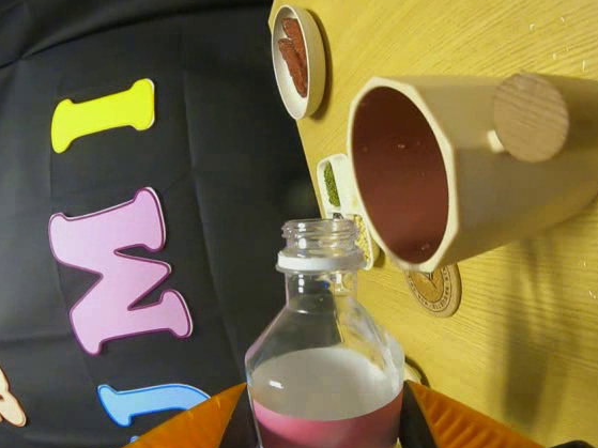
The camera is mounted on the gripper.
I'd like to know the distance between the spot at pixel (266, 221) and the round white dish located at (296, 61). (Unit: cm) Leave out the unit.

37.2

What's the camera's distance to the spot at pixel (209, 45), in cm? Leave out the unit.

77.6

I'm trying to figure out if the spot at pixel (332, 86) or the spot at pixel (235, 342) is closer to the camera. Which?

spot at pixel (332, 86)

Work out how far the round white dish located at (296, 61) is from the camera's viewpoint. (Unit: cm) Leave out the unit.

50.0

Estimate depth: the spot at pixel (177, 12). (Unit: cm) Leave out the unit.

77.5

